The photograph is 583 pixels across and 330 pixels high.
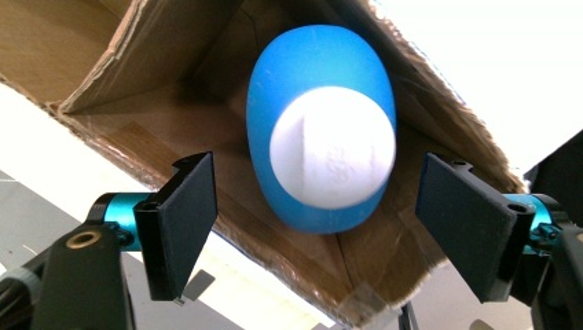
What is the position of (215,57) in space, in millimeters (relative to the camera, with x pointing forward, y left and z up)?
(247, 62, 90)

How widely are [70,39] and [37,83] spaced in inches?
2.40

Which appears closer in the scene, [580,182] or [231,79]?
[231,79]

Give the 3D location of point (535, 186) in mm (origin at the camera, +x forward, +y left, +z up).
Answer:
(382, -318, -28)

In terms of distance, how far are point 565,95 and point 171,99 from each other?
0.33m

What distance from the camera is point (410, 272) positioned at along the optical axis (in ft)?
0.40

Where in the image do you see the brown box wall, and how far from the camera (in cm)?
(165,124), 14.8 cm

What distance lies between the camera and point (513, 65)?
25.6 centimetres

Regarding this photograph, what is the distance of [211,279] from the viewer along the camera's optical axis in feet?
1.11

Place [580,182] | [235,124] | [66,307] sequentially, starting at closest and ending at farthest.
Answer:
[66,307], [235,124], [580,182]

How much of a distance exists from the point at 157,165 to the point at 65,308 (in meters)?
0.07

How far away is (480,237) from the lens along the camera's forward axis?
0.07 metres

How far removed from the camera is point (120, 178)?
29.3 centimetres

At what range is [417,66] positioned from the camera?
9.7 cm

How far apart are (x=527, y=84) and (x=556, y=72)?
2.4cm

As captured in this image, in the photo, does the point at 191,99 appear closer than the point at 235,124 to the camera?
Yes

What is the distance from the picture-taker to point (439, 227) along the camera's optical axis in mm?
92

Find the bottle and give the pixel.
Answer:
(323, 157)

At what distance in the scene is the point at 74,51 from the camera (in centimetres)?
14.4
